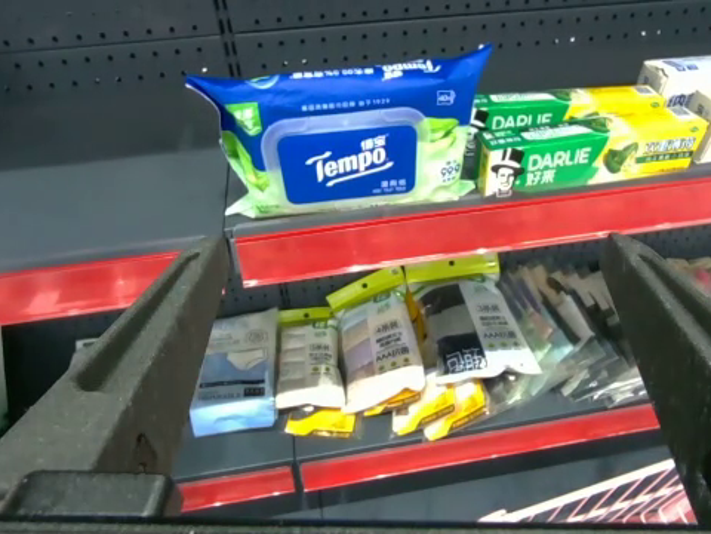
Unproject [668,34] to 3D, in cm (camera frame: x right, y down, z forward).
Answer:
(35.0, -25.9, 52.5)

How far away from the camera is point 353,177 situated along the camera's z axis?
0.951 ft

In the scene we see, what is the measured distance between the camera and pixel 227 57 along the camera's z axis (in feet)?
1.690

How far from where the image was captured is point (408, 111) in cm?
26.7

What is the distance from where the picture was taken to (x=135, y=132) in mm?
458

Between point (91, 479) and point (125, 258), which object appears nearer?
point (91, 479)

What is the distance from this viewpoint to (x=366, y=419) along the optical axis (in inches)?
25.07

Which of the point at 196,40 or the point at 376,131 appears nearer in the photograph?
the point at 376,131

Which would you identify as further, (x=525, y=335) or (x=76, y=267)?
(x=525, y=335)

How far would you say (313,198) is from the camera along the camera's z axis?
11.76 inches

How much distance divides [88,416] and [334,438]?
59.0 cm

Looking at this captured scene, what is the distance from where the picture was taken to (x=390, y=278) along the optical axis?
744 mm

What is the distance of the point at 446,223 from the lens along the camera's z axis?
30.6cm

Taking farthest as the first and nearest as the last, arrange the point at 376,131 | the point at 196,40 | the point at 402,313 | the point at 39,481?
the point at 402,313 > the point at 196,40 > the point at 376,131 > the point at 39,481

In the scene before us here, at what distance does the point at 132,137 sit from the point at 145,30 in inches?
4.83

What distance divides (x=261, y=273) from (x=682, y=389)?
25.5 centimetres

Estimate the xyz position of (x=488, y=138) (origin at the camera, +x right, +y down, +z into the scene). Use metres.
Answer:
(0.084, -0.081, 0.305)

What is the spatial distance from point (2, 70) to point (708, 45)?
763 millimetres

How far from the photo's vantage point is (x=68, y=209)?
37.8cm

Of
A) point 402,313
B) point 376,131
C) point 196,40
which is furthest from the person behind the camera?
point 402,313

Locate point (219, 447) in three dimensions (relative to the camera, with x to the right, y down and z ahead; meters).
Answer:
(-0.178, 0.239, 0.651)

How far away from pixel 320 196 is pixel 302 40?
289mm

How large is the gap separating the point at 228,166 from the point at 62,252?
0.456 ft
